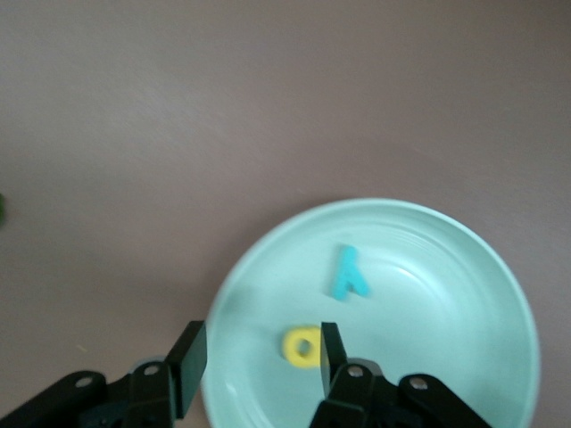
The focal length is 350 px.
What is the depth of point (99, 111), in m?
0.223
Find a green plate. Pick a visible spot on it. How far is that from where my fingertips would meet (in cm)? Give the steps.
Where the fingertips would meet: pixel (265, 341), depth ≈ 16.4 cm
Green plate: pixel (444, 312), depth ≈ 21.8 cm
Ahead = object depth - fingertip depth = 21.8 - 16.4 = 5.4 cm
Right of the fingertips ≈ 11.0 cm
Down from the fingertips ≈ 0.2 cm
Distance = √(ahead² + right² + down²) = √(5.4² + 11.0² + 0.2²) = 12.3 cm
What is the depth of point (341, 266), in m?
0.216
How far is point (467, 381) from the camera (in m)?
0.216
